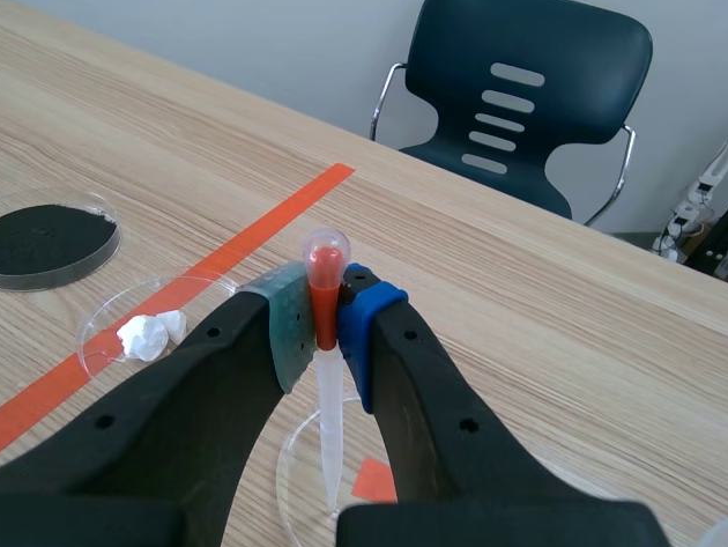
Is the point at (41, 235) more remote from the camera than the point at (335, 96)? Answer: no
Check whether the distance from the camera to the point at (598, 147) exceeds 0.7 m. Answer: yes
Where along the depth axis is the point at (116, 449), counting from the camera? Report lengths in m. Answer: about 0.057 m
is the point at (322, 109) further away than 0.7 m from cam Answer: yes
